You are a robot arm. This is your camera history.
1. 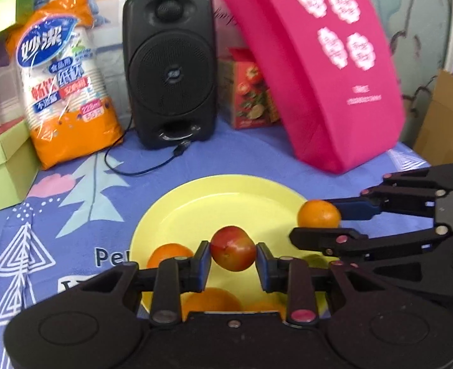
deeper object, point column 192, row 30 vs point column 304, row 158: point column 304, row 158
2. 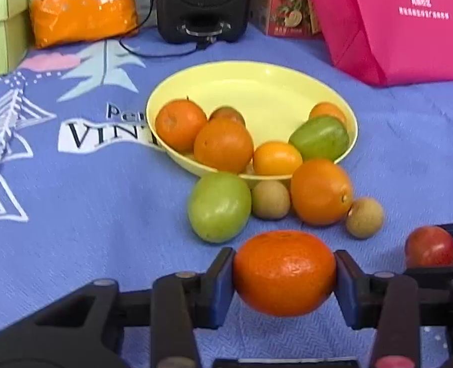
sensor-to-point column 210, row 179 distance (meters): 0.226
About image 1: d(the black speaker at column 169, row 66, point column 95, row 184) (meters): 0.174
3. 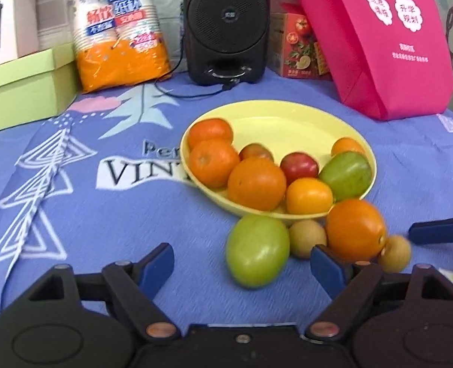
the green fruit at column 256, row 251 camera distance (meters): 0.149
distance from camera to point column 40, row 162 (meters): 0.239
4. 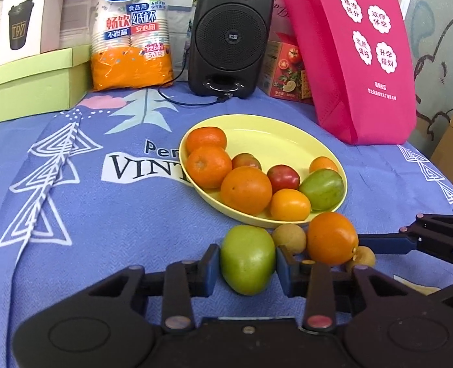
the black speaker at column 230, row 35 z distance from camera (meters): 0.332
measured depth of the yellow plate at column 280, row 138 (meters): 0.317
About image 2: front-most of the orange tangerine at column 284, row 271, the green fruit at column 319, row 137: orange tangerine
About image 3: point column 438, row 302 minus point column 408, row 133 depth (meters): -0.265
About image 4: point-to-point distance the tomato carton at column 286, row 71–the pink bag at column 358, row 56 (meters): 0.140
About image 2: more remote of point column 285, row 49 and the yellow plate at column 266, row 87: point column 285, row 49
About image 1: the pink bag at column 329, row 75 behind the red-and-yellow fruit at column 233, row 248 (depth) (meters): 0.144
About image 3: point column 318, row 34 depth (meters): 0.356
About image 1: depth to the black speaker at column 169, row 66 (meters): 0.269
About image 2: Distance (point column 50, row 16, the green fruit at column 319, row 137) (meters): 0.367
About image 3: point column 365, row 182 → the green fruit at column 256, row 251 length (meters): 0.115
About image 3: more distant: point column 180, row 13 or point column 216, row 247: point column 180, row 13
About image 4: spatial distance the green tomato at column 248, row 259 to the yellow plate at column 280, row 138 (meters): 0.222
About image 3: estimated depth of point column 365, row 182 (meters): 0.204
